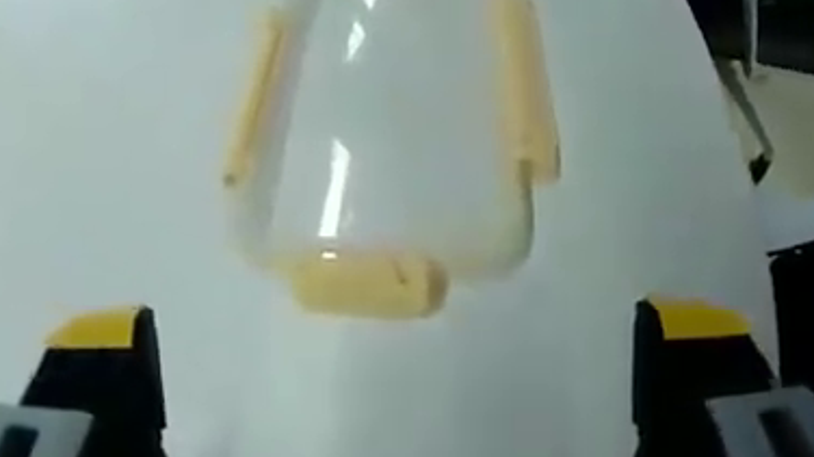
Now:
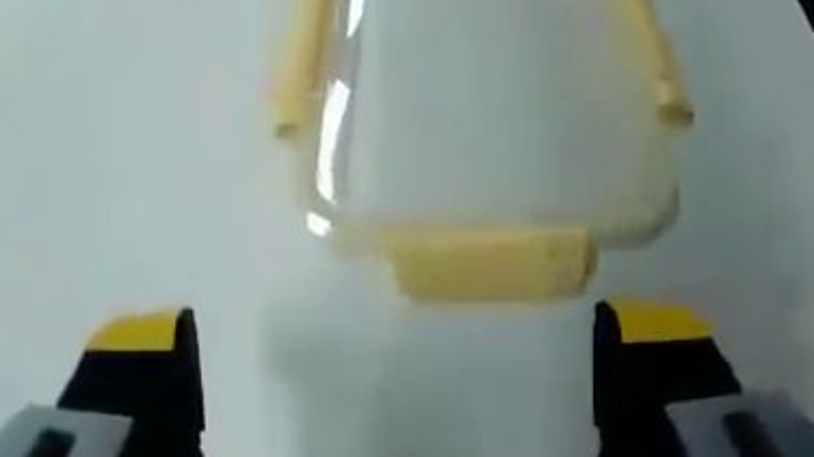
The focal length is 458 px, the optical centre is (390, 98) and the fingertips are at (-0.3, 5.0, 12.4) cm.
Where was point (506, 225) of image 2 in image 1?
[374, 255]
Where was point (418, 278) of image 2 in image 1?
[308, 293]
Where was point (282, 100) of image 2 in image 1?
[228, 154]
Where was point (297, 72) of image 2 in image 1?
[241, 131]
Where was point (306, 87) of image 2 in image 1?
[245, 145]
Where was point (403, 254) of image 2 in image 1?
[297, 274]
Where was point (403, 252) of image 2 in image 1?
[297, 273]
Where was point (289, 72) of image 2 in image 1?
[235, 131]
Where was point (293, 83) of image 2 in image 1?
[237, 140]
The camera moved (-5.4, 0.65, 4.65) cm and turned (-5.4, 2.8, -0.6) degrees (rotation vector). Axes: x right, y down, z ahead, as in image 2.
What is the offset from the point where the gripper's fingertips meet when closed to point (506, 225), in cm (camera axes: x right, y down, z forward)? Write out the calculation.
Same point in image 1: (374, 255)
Lens distortion: small
Without the rotation = (374, 255) rotated by (5.4, -2.8, 0.6) degrees = (351, 208)
Shift in x = 351 - 506 = -155 px
Pixels from centre = 351 - 390 = -39 px
Depth = (focal length * move right - pixels from centre * move ahead) / shift = (458 * (-5.4) - (-39) * 4.65) / (-155) = (-2473.2 - (-181.35)) / (-155) = -2291.85 / (-155) = 14.8 cm
Right of the camera ~ 3.9 cm
Down from the camera ~ 4.3 cm
Offset = (right, down, depth) - fingertips = (3.9, 4.3, 14.8) - (-0.3, 5.0, 12.4) = (4.2, -0.7, 2.4) cm
Would the fingertips close on that exact spot? no
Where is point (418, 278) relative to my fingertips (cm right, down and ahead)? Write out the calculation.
Same point in image 1: (308, 293)
Lens distortion: too large to triangulate
Depth ~ 13.9 cm
Right of the camera ~ 0.9 cm
Down from the camera ~ 5.8 cm
Offset = (right, down, depth) - fingertips = (0.9, 5.8, 13.9) - (-0.3, 5.0, 12.4) = (1.2, 0.8, 1.5) cm
Would the fingertips close on that exact spot? maybe
